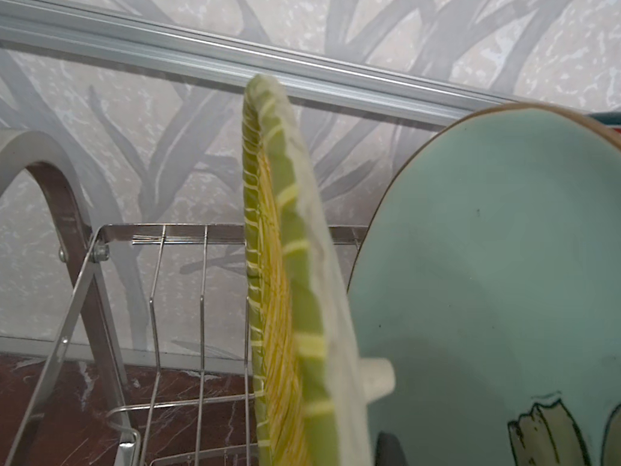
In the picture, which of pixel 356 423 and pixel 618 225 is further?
pixel 618 225

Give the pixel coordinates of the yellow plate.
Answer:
(287, 324)

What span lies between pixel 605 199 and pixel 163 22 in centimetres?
36.2

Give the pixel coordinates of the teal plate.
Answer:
(543,294)

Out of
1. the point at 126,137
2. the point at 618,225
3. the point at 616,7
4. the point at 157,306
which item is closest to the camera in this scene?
the point at 618,225

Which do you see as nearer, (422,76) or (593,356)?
(593,356)

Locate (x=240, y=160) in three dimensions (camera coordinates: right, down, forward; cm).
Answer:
(-6.9, -7.0, 42.8)

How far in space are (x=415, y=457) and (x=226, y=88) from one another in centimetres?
32.4

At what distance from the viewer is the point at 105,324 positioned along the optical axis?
26.2cm

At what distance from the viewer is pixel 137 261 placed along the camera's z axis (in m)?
0.513

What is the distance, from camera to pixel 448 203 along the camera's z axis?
169 mm

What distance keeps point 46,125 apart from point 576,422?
0.471m

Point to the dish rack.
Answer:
(143,420)

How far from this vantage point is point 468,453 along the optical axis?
0.501ft

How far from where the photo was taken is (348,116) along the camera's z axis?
0.392 m

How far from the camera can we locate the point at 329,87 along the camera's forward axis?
1.153 ft

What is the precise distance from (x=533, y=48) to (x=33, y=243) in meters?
0.563

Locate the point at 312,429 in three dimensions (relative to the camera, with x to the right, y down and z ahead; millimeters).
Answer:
(1, 27, 62)

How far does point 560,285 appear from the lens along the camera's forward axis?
11.7 cm

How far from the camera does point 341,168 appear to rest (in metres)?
0.426
